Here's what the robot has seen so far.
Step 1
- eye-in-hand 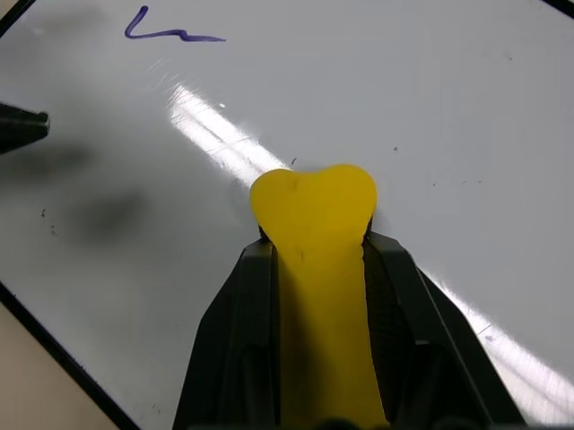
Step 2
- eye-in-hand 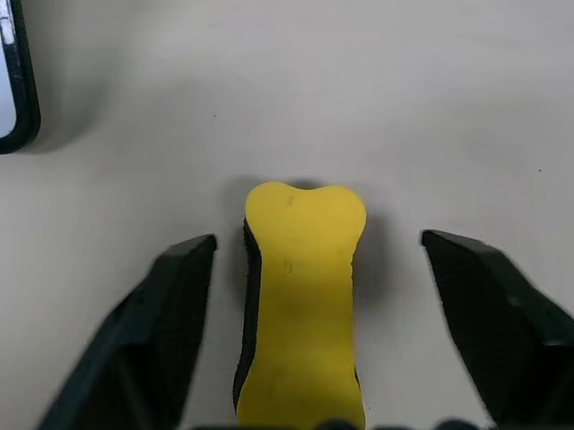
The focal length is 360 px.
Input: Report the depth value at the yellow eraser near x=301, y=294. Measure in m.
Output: Around 0.093 m.
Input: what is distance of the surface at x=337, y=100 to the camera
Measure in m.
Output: Around 0.128 m.
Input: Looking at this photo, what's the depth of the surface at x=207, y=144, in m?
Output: Around 0.120 m.
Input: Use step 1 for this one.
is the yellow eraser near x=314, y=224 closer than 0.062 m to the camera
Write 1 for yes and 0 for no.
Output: 0
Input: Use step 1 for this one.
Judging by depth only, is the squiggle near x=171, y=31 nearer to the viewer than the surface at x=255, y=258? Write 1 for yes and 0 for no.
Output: 0
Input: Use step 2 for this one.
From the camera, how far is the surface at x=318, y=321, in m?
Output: Around 0.091 m.
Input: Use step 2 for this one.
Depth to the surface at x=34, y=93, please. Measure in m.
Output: Around 0.102 m.
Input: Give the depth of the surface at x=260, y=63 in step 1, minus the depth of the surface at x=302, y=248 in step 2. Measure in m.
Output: 0.028 m.
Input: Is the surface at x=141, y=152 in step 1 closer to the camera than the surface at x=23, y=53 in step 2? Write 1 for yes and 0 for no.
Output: 0
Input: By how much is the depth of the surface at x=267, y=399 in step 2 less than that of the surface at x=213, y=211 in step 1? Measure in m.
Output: 0.030 m.
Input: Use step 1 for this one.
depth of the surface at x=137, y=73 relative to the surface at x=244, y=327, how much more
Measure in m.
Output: Around 0.063 m.
